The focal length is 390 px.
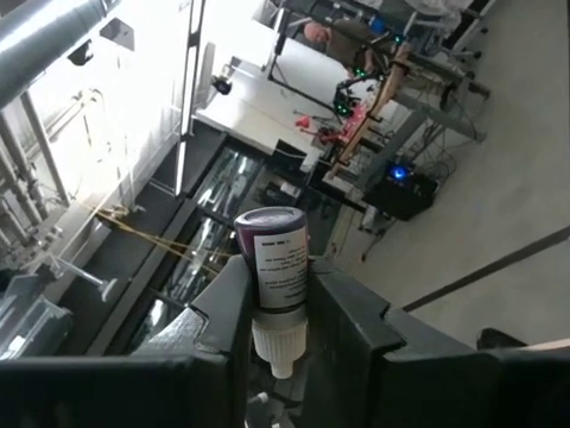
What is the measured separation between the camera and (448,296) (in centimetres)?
257.1

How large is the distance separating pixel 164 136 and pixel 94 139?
1153 mm

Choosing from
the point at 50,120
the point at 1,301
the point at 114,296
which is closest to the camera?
the point at 1,301

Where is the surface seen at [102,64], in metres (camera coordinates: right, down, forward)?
(-1.477, -1.207, 2.976)

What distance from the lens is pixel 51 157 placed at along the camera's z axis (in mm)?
2797

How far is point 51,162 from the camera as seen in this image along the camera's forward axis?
283.9cm

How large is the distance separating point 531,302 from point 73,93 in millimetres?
3232

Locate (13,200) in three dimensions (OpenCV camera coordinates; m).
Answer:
(-2.006, -0.100, 2.658)

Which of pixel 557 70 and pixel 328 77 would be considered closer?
pixel 557 70

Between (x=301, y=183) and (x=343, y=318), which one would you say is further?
(x=301, y=183)

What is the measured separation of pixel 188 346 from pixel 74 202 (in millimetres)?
4056

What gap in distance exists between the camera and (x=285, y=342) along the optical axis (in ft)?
0.34

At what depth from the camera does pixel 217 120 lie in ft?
15.63

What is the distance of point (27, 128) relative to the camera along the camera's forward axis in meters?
2.55

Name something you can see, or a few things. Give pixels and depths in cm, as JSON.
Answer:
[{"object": "purple-labelled bottle", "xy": [272, 279], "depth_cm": 9.7}]

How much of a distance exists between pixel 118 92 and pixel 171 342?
380.8 centimetres

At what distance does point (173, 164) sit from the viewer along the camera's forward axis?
473.9 cm

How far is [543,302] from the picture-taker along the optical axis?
1.82 meters
